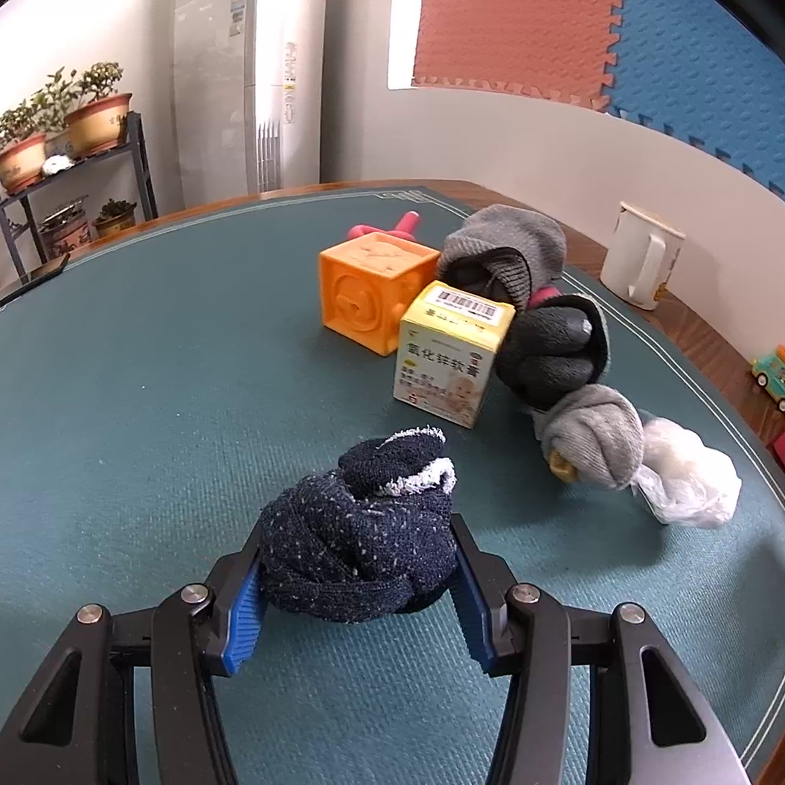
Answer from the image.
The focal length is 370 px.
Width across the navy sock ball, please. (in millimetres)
approx. 51 millimeters
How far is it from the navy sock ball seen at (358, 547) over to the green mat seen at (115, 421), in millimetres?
approx. 181 millimeters
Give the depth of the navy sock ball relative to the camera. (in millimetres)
approx. 80 millimeters
